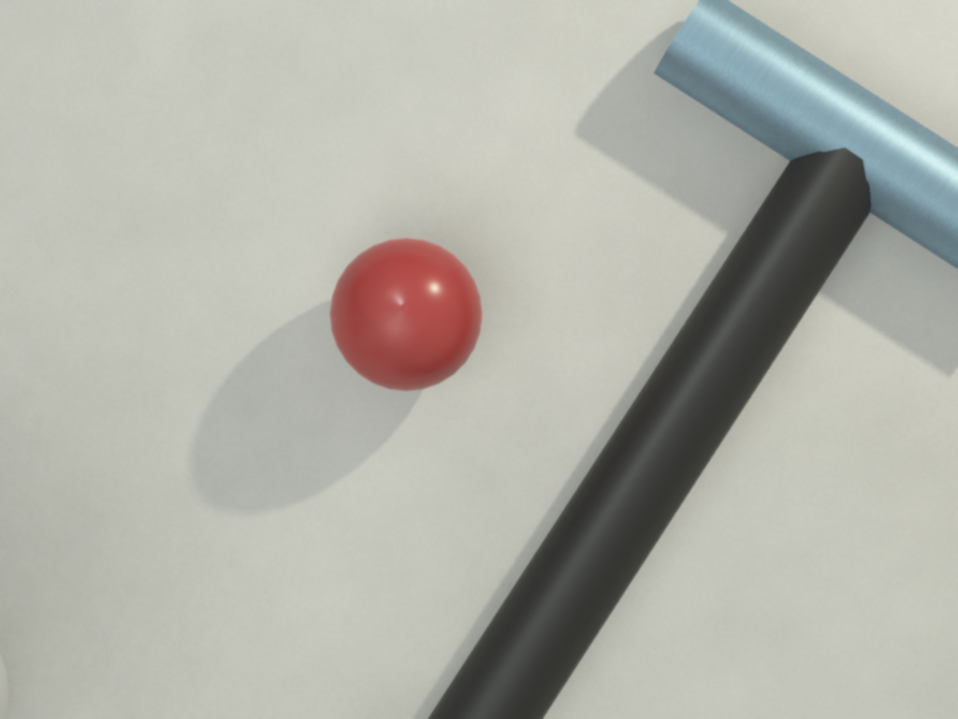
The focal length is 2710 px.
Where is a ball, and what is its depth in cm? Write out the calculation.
Location: (406, 314)
Edge pixels: (352, 260), (459, 367)
Size in the image = √((459 - 352)² + (367 - 260)²) = 151 px
Real size ≈ 3.9 cm
Distance = focal length × real size / size in the image = 2710 × 3.9 / 151 = 70.0 cm
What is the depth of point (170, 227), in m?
0.72
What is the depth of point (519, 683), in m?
0.69
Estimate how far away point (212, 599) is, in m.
0.71
